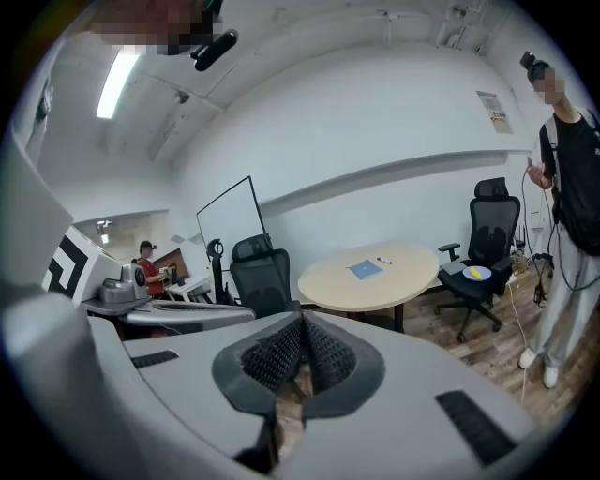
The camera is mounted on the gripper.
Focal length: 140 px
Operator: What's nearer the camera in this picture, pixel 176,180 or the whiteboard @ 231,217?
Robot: Of the two, pixel 176,180 and the whiteboard @ 231,217, the one nearest the camera is the whiteboard @ 231,217.
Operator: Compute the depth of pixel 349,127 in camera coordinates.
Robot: From where the picture was taken, pixel 349,127 is about 1.18 m away.
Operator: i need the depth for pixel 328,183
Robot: Pixel 328,183 is at a depth of 1.48 m.
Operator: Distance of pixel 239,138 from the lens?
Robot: The z-distance from the camera to pixel 239,138 is 1.53 m.
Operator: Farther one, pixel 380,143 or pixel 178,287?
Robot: Between pixel 178,287 and pixel 380,143, the one that lies farther from the camera is pixel 178,287.
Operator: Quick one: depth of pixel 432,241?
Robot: The camera is separated from pixel 432,241 by 1.24 m.
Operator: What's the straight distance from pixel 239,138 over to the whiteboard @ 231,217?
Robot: The segment joining pixel 239,138 and the whiteboard @ 231,217 has a length of 1.08 m.
